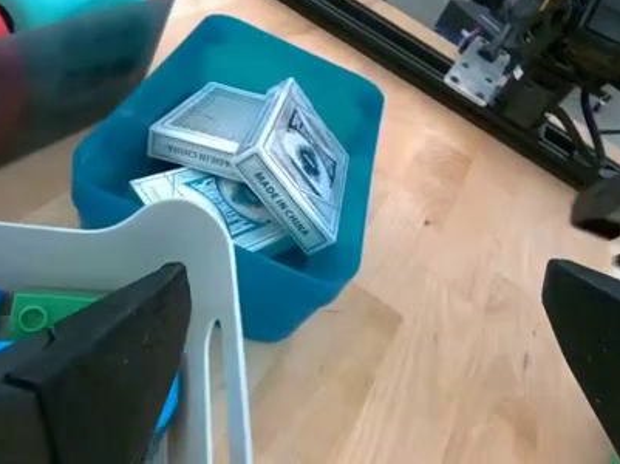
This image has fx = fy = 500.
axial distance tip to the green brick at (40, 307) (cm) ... 5.9
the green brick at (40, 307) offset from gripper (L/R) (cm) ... 11.1 left
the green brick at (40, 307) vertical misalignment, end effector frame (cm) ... 4.7 down
